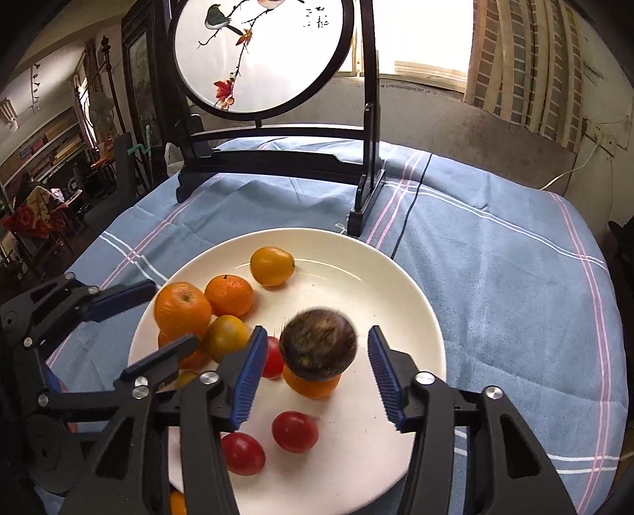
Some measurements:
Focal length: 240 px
[INFO] straight-line distance pixel (491, 323) to pixel (191, 324) (cm): 26.1
[INFO] pixel (336, 372) distance to camera (cm): 11.3
[INFO] depth to pixel (491, 323) (cm): 19.1
[INFO] depth to pixel (404, 469) (cm): 9.9
[INFO] pixel (210, 153) range from camera (cm): 42.5
[INFO] farther object (pixel (337, 269) | pixel (191, 324)): pixel (337, 269)
[INFO] pixel (210, 153) → pixel (337, 269) length (cm): 39.0
[INFO] depth to pixel (368, 257) (cm): 21.9
